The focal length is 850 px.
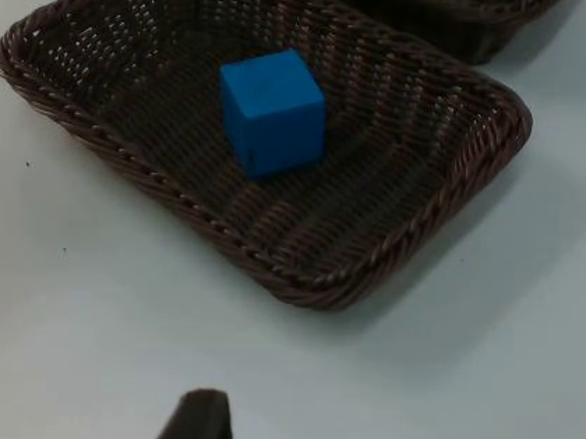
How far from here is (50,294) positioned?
46.8 cm

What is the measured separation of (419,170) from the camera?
0.515 meters

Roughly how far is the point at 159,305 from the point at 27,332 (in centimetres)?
7.1

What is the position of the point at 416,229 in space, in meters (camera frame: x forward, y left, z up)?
(0.422, -0.061, -0.005)

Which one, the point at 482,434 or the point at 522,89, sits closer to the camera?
the point at 482,434

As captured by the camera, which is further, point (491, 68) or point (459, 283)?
point (491, 68)

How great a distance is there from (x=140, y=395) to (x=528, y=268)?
0.225m

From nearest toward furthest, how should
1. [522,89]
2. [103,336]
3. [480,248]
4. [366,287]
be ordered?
1. [366,287]
2. [103,336]
3. [480,248]
4. [522,89]

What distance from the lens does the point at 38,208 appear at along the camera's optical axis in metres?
0.510

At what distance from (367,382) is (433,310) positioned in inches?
2.32

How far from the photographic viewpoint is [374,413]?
1.386 ft

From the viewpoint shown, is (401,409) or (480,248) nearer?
(401,409)

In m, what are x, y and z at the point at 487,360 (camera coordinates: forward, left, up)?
(0.443, -0.100, -0.073)

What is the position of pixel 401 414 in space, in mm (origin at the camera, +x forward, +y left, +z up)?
(422, -53, -96)

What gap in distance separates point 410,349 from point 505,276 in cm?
7.4

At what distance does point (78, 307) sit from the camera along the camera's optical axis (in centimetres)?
46.3

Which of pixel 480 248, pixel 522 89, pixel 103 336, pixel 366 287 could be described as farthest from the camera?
pixel 522 89

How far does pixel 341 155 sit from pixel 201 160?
86mm

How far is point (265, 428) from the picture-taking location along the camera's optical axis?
41.6 centimetres

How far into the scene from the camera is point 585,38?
0.621 meters

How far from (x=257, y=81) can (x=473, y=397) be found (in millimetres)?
212

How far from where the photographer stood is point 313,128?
497 millimetres

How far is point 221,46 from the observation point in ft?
1.945
